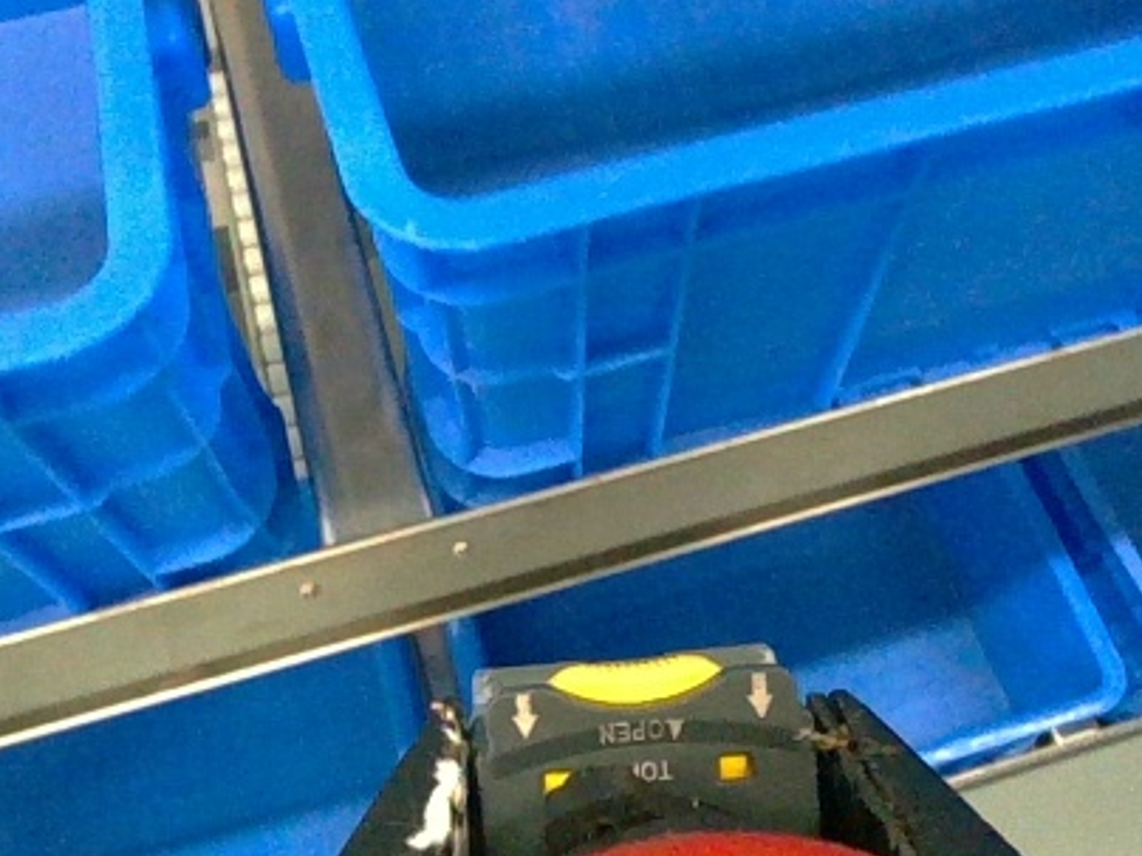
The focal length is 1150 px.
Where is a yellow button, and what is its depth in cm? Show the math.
Position in the image: (654, 679)
Edge pixels: (558, 689), (716, 675)
Span in the image = √((716 − 558)² + (689 − 675)²) = 159 px
Actual span ≈ 1.3 cm
Depth = focal length × actual span ÷ span in the image = 1150 × 1.3 ÷ 159 = 9.4 cm
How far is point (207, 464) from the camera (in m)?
0.338
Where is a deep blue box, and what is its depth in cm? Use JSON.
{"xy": [775, 97], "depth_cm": 49.9}
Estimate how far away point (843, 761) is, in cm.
8.4
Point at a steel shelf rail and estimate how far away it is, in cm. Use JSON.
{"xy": [411, 572], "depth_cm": 41.3}
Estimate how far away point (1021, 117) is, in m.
0.278
